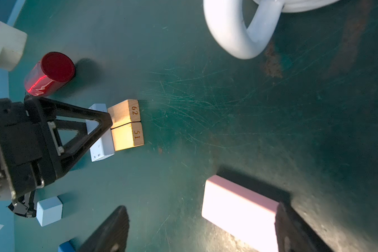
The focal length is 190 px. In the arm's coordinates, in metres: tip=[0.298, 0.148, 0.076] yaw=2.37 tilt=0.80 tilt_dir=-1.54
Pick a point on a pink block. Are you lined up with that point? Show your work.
Pink block: at (241, 222)
Spot straight below the gripper: (244, 179)
Gap right in the picture ≈ 0.002 m
Gap up in the picture ≈ -0.025 m
Picture right, in the arm's axes = (cos(yaw), sin(yaw)) = (cos(2.37), sin(2.37)) = (-0.717, 0.697)
Picture up, in the arm's axes = (-sin(yaw), cos(yaw)) = (-0.697, -0.717)
Move = gap right × picture right + gap up × picture up = 0.002 × (-0.717, 0.697) + (-0.025) × (-0.697, -0.717) = (0.016, 0.019) m
Target = tip + move = (0.298, 0.148) + (0.016, 0.019) = (0.314, 0.167) m
Distance to move = √(0.016² + 0.019²) = 0.025 m
Lined up (within 0.02 m)? 0.025 ≥ 0.02, so no
